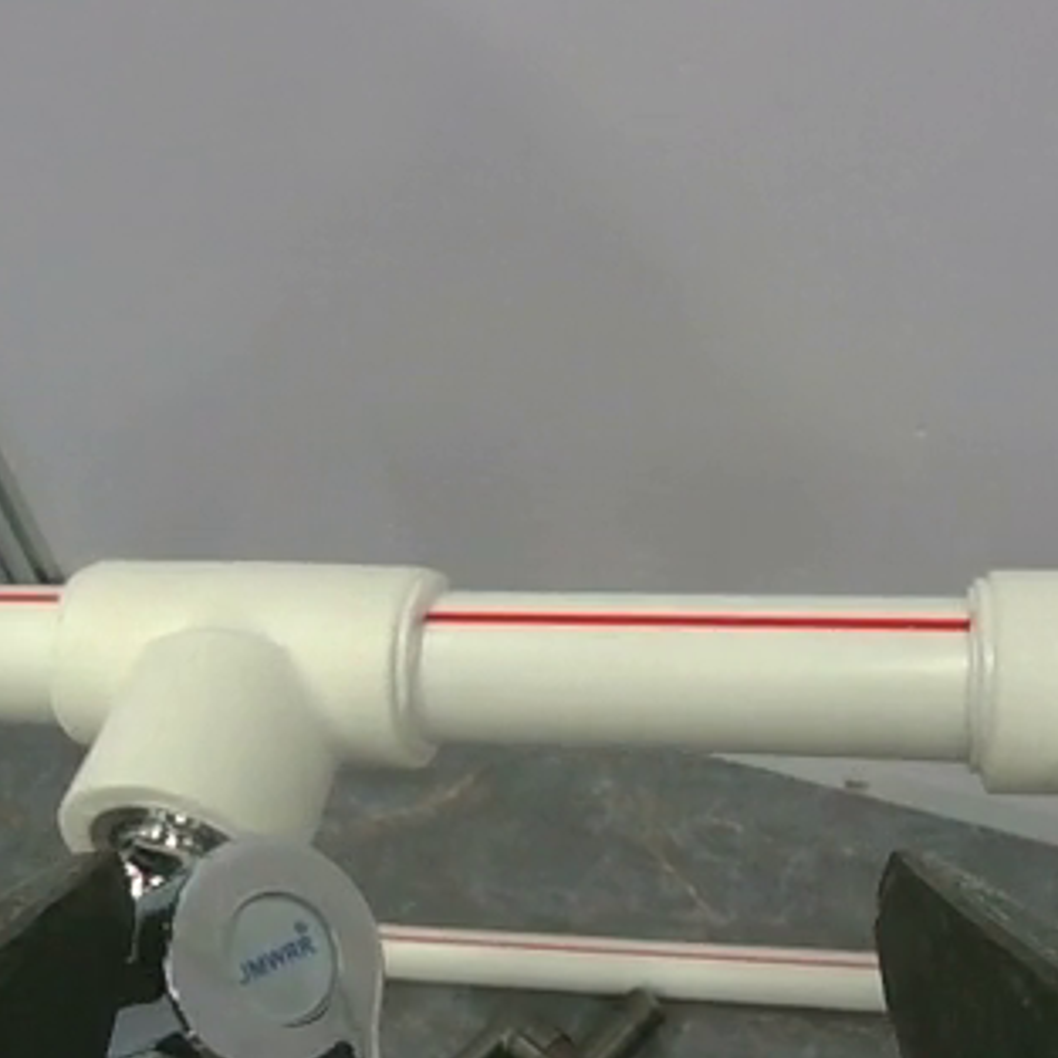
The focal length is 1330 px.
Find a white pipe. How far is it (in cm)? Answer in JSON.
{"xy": [694, 674], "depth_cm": 19.8}
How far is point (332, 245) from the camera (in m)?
0.63
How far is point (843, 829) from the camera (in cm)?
65.8
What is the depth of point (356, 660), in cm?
20.6
